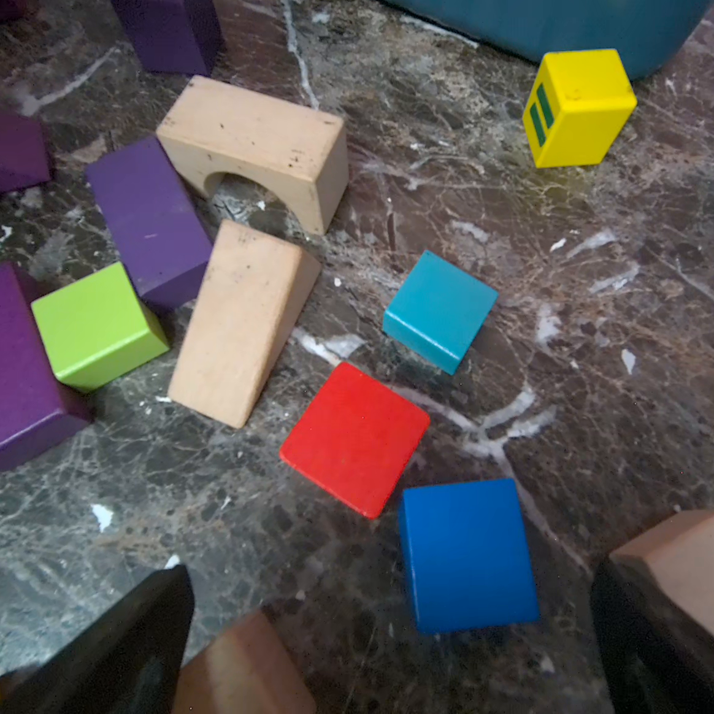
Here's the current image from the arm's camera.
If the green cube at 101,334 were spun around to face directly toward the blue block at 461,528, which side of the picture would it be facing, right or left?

right

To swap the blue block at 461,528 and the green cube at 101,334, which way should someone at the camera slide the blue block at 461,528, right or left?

left

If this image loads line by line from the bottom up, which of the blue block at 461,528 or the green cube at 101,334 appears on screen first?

the blue block

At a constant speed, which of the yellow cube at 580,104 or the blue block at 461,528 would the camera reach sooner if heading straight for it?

the blue block

